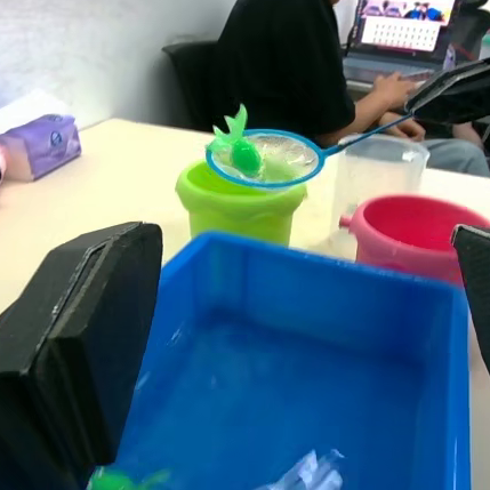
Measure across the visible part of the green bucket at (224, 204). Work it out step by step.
Actual size ~ 10.0 cm
Opposite edges: (179, 194), (291, 220)
Size in the image = sqrt((291 - 179)**2 + (220 - 194)**2) = 115 px
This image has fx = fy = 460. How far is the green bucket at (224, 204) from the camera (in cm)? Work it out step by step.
Depth = focal length * actual size / size in the image = 460 * 10.0 / 115 = 40.0 cm
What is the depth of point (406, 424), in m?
0.286
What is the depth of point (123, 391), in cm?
7.3
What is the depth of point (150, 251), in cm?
9.0
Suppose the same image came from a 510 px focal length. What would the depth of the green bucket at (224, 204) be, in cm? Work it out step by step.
Depth = focal length * actual size / size in the image = 510 * 10.0 / 115 = 44.3 cm
